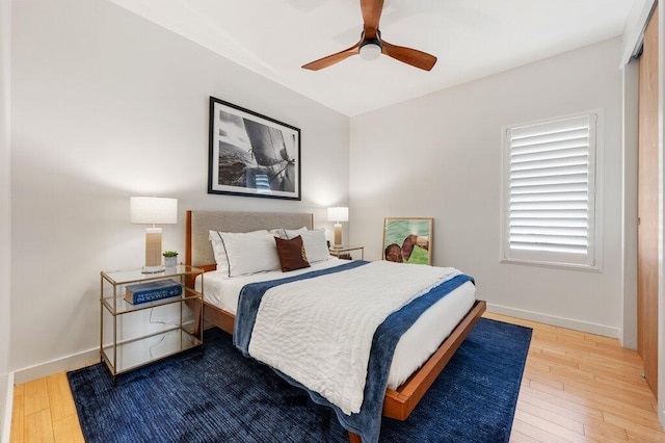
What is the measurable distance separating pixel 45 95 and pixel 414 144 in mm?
3816

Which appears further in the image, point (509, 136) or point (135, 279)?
point (509, 136)

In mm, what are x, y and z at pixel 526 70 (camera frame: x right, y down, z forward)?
(2182, -1702, 3207)

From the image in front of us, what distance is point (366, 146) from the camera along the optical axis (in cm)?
464

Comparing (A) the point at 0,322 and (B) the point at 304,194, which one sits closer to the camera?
(A) the point at 0,322

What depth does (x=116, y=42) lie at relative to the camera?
2307 millimetres

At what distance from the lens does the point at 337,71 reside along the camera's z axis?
3379 mm

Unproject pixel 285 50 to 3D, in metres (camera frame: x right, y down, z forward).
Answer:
(-0.50, -1.79, 2.98)

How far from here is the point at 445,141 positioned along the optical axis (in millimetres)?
3781

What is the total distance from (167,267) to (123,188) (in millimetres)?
748

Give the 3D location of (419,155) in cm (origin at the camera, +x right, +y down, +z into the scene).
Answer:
(123, -93, 403)

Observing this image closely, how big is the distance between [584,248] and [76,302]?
179 inches

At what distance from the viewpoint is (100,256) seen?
88.2 inches

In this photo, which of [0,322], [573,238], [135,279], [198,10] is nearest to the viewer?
[0,322]

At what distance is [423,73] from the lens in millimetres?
3391

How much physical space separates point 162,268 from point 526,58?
4161mm

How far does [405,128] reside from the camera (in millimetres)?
4180

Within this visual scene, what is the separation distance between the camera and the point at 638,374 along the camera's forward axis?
211cm

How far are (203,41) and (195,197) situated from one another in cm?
153

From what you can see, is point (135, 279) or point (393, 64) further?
point (393, 64)

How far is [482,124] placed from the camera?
3.50m

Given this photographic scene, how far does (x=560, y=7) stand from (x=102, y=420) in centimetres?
436

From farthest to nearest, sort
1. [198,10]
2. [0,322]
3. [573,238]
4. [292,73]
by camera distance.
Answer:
1. [292,73]
2. [573,238]
3. [198,10]
4. [0,322]
